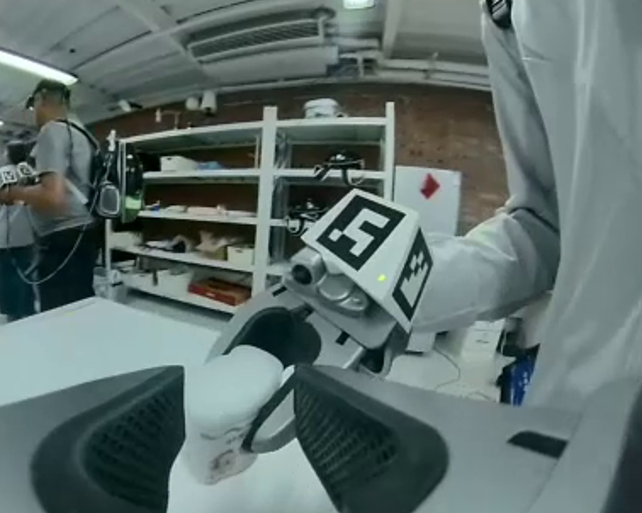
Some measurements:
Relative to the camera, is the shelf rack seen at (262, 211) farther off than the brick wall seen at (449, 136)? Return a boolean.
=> false
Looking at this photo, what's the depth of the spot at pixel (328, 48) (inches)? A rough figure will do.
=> 81 in
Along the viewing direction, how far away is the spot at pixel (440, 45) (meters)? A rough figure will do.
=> 2.30 m
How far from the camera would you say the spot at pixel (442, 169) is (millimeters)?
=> 2743 mm
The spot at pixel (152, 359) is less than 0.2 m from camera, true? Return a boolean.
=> false
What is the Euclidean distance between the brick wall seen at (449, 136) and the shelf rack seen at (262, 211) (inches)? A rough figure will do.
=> 86 in
